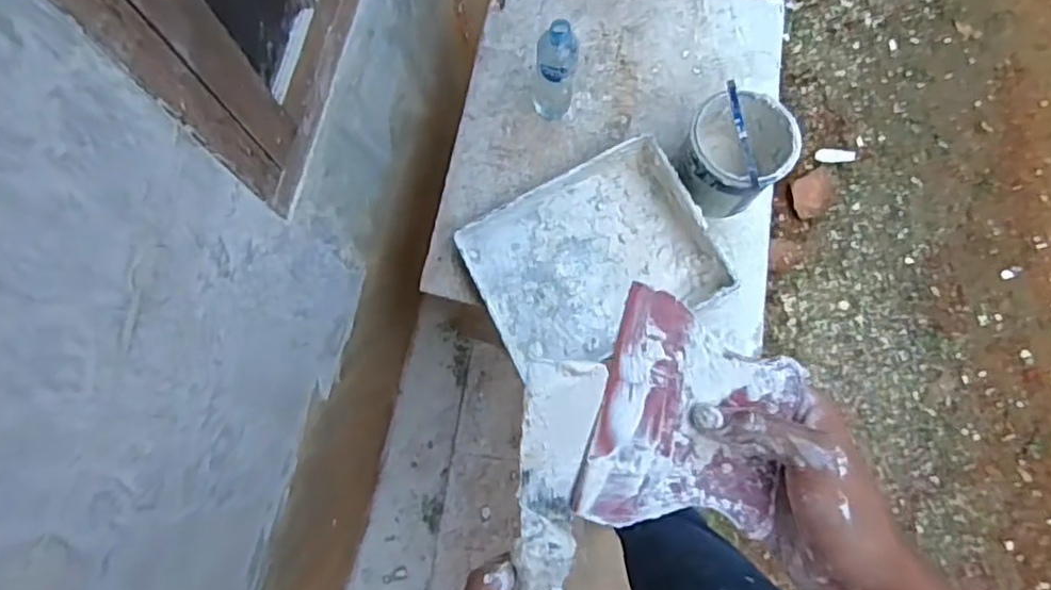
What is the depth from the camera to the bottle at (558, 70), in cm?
104.9
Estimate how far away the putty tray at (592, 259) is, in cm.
101.8
